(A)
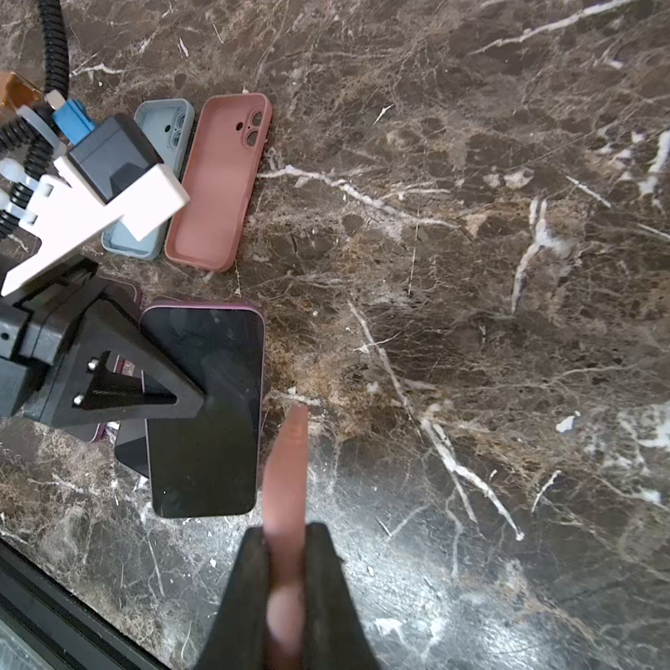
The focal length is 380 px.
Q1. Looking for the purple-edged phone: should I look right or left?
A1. left

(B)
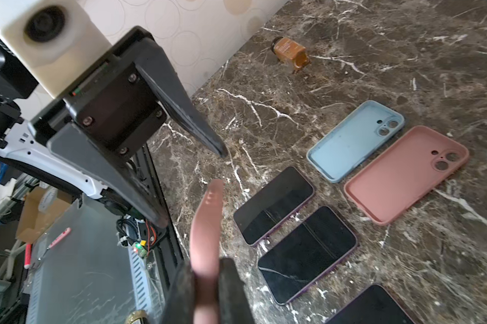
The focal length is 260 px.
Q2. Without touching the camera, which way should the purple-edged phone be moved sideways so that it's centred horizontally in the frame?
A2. left

